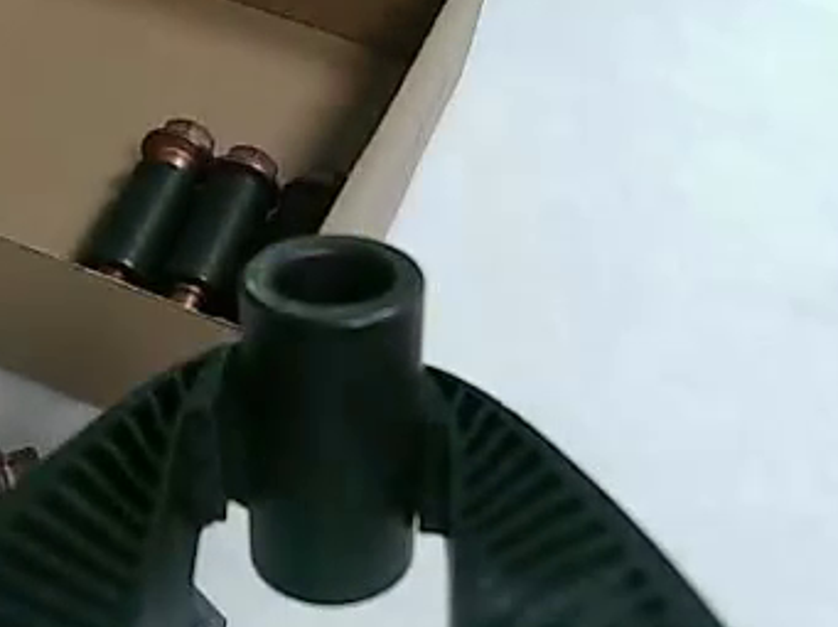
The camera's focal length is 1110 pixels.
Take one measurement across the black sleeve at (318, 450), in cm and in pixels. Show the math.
Actual size ~ 4.3 cm
Edges: (296, 599), (350, 237)
Size in pixels = sqrt((350 - 296)**2 + (599 - 237)**2) = 366 px
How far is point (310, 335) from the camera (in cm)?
11.3
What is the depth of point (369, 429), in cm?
11.9
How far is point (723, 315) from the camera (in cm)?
29.7
